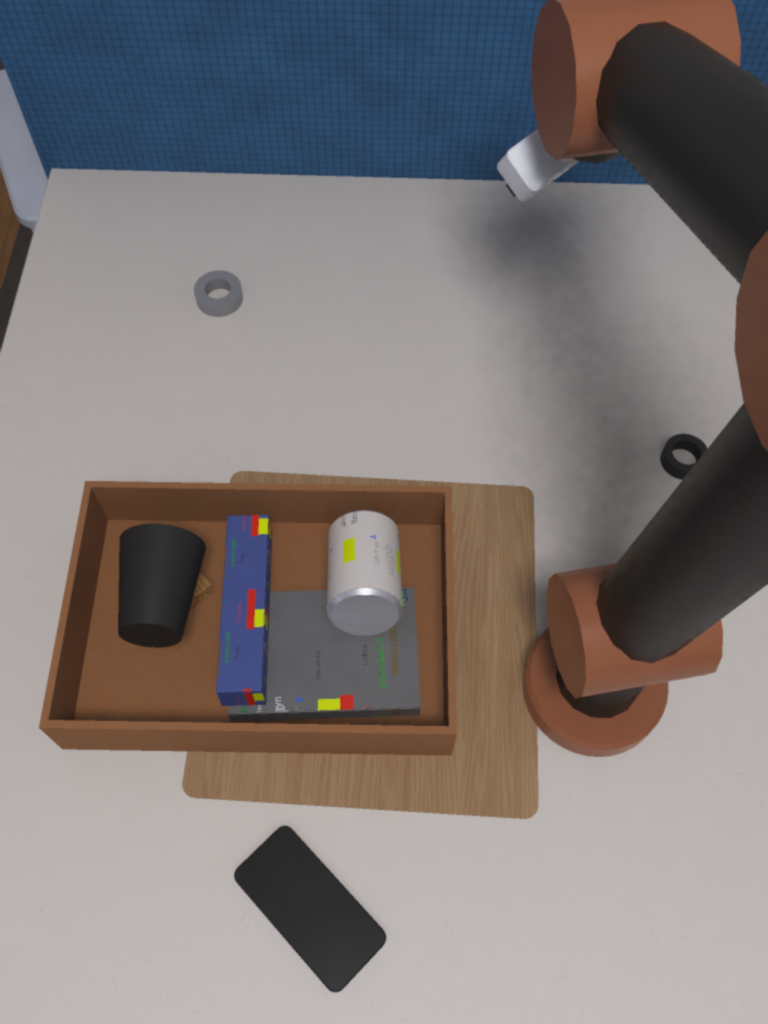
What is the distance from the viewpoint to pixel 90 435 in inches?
44.14

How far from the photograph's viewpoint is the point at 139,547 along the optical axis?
3.053 feet

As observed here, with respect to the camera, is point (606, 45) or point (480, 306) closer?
point (606, 45)

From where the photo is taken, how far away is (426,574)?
103.4 centimetres

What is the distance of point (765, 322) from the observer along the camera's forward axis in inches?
16.16

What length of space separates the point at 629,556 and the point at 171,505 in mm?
528

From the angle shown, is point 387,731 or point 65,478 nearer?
point 387,731

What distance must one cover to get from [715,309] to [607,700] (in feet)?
1.913

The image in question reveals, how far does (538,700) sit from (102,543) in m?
0.488

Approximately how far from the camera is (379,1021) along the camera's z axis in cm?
83.6

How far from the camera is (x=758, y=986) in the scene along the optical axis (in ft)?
2.790

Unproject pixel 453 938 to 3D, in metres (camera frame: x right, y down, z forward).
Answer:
(0.062, 0.382, 0.868)

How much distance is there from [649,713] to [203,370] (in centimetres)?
64.2

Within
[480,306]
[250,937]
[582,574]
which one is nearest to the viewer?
[582,574]

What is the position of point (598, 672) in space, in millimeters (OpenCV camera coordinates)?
(172, 129, 776)

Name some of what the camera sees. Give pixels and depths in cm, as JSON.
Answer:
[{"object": "can", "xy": [364, 573], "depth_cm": 93.1}]

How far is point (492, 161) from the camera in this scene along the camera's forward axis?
129.4 centimetres

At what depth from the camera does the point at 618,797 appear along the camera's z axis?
928mm
